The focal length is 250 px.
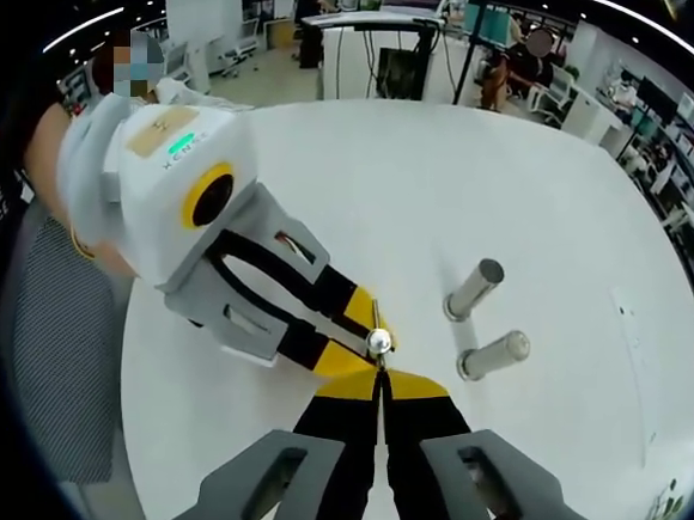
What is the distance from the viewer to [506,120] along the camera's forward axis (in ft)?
1.375

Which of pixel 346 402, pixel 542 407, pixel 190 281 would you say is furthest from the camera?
pixel 542 407

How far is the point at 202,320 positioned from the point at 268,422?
0.098 m

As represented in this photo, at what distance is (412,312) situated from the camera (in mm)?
197

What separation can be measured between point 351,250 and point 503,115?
0.522 metres

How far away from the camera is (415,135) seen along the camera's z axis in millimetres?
341

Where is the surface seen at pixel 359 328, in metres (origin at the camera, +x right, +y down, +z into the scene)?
(0.007, 0.039, 0.141)

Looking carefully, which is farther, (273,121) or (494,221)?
(273,121)

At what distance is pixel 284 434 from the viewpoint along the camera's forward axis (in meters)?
0.056

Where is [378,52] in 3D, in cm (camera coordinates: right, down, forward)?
(20.0, -159.0, 144.0)

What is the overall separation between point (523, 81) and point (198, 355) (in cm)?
246.7

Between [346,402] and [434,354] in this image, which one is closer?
[346,402]

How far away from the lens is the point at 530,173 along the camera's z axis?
1.017ft

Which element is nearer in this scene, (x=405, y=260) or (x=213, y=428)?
(x=213, y=428)

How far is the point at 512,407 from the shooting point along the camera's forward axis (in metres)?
0.147

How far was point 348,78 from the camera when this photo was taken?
159.9 centimetres

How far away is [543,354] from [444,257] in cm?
13.7

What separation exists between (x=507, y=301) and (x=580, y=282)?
5.12 inches

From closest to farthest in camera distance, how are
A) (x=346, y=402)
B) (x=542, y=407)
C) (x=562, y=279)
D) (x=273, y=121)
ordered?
(x=346, y=402) → (x=542, y=407) → (x=562, y=279) → (x=273, y=121)

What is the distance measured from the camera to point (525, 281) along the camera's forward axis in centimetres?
20.9

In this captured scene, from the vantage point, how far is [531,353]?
0.557 ft

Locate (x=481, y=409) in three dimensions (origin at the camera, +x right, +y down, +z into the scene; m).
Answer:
(0.101, 0.117, 0.150)

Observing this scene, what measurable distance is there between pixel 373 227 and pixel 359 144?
15.1cm
